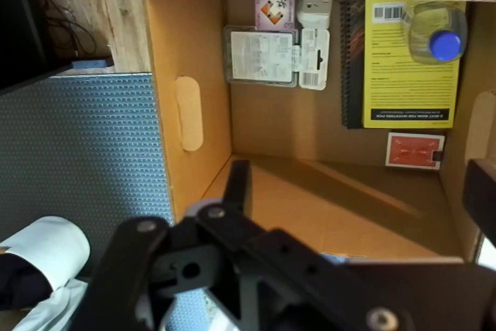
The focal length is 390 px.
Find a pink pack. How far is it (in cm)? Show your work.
Position in the image: (275, 12)
Opposite edges: (255, 13), (294, 13)
Size in pixels = 294 - 255 = 39 px
Real size ≈ 5.8 cm
Distance = focal length * real size / size in pixels = 390 * 5.8 / 39 = 58.0 cm
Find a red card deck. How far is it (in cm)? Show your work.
Position in the image: (413, 149)
Opposite edges: (386, 148), (441, 152)
Size in pixels = sqrt((441 - 386)^2 + (152 - 148)^2) = 55 px
Real size ≈ 9.2 cm
Distance = focal length * real size / size in pixels = 390 * 9.2 / 55 = 65.2 cm
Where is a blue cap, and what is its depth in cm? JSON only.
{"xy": [444, 45], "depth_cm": 40.9}
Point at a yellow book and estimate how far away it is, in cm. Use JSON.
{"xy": [408, 94], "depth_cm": 61.8}
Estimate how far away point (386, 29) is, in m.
0.584
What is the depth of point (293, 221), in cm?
56.9
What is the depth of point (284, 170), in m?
0.709
